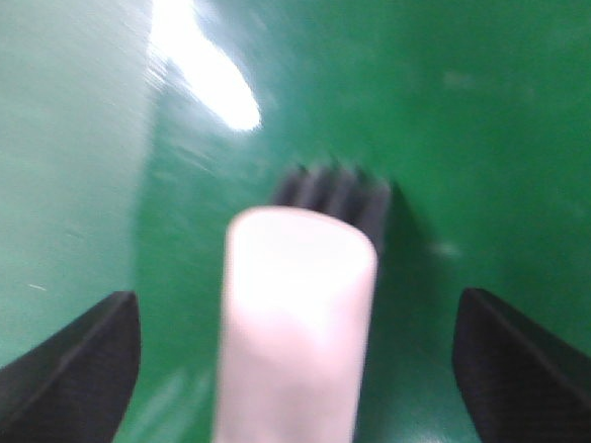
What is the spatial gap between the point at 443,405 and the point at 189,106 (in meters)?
0.146

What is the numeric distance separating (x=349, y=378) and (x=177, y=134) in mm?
104

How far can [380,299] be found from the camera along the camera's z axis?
0.187 meters

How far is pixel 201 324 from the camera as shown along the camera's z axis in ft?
0.658

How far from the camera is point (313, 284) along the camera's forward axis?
124 millimetres

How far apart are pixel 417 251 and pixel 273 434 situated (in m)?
0.080

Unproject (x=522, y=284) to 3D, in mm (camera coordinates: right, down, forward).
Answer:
(79, 22, 177)

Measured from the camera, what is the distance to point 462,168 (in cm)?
17.1

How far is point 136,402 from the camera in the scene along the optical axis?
214mm

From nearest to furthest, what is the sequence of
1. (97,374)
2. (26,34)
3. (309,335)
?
(97,374) → (309,335) → (26,34)

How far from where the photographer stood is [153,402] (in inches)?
8.37

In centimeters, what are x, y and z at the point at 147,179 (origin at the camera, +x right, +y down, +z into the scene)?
(-5.6, -1.6, 18.9)

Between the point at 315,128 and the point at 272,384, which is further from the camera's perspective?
the point at 315,128

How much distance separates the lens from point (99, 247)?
19.9cm

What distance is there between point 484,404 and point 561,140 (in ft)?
0.324

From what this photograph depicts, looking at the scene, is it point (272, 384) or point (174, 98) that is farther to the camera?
point (174, 98)

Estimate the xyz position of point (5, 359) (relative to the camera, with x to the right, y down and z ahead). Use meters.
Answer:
(-0.124, 0.059, 0.219)

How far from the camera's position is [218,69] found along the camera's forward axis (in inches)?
6.85

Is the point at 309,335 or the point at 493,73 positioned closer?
the point at 309,335

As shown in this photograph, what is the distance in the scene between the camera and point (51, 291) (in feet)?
0.679

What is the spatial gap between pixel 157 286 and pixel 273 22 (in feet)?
0.358

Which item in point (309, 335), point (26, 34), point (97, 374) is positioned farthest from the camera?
point (26, 34)

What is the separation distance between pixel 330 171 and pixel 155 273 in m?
0.080
